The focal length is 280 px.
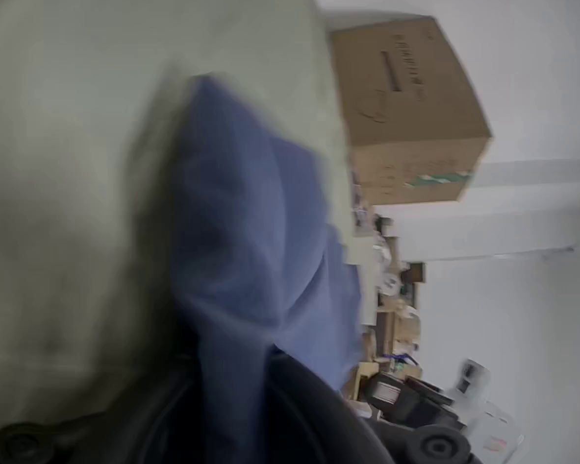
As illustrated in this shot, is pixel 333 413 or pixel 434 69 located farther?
pixel 434 69

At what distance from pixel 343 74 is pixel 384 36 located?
0.27 meters

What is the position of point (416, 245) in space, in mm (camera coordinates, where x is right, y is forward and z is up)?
(1378, 2857, -157)

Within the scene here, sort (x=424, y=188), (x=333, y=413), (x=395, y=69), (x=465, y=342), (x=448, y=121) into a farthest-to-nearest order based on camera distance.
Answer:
(x=465, y=342)
(x=424, y=188)
(x=395, y=69)
(x=448, y=121)
(x=333, y=413)

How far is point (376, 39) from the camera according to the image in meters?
0.92

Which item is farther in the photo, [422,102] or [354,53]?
[354,53]

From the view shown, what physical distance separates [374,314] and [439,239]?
2380 millimetres

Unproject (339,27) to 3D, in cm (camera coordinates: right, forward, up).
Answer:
(25.3, 97.1, 85.3)

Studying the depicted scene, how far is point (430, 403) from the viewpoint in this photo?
23.1 centimetres

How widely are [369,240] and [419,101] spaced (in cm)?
48.9

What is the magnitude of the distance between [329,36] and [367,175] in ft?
2.02

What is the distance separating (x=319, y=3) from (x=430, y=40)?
457 mm

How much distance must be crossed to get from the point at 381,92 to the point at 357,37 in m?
0.32

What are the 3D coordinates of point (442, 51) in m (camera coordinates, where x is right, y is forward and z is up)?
(0.617, 0.820, 0.652)

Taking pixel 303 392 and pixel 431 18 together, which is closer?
pixel 303 392

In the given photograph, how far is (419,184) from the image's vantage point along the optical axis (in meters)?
1.05

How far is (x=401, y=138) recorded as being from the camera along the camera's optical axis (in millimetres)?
798

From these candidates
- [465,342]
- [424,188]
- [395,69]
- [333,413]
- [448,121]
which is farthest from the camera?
[465,342]

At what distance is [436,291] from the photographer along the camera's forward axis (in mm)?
2719

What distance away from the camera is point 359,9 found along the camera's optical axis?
2.879ft

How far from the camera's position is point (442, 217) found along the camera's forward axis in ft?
9.02

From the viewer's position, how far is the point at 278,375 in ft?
0.25

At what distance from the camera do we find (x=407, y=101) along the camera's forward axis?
819 millimetres
